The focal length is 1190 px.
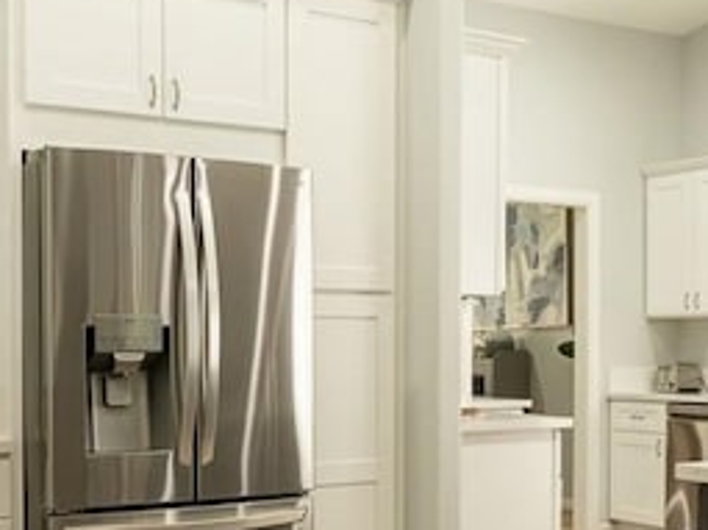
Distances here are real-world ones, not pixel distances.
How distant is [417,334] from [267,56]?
1071mm

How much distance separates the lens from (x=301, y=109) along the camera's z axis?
160 inches

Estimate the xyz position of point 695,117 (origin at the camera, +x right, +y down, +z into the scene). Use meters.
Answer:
(2.13, -0.91, 7.58)

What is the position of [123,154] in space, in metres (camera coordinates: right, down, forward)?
(-0.67, -0.32, 3.45)

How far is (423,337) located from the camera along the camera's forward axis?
4.13 m

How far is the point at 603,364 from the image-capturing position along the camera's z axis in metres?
7.19

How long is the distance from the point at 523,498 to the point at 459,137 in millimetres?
1328

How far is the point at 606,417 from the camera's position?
7.15 metres

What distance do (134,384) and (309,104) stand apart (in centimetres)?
119

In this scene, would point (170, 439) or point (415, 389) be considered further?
point (415, 389)

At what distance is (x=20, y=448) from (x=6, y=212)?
27.3 inches

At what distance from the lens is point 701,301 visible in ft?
23.1

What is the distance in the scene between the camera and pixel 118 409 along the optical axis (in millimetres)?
3455

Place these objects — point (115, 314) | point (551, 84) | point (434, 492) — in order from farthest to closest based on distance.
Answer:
point (551, 84)
point (434, 492)
point (115, 314)

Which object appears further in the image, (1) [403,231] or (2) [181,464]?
(1) [403,231]

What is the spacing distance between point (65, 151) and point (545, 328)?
18.0 feet

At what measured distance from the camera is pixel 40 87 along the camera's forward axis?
354cm

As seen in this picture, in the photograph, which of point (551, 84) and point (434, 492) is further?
point (551, 84)

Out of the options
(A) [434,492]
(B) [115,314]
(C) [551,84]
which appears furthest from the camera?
(C) [551,84]

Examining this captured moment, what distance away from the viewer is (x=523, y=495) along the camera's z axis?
4.31 m

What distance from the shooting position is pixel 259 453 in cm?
364

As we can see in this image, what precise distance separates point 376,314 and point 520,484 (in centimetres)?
84

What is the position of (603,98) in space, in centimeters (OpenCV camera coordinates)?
(150, -99, 728)
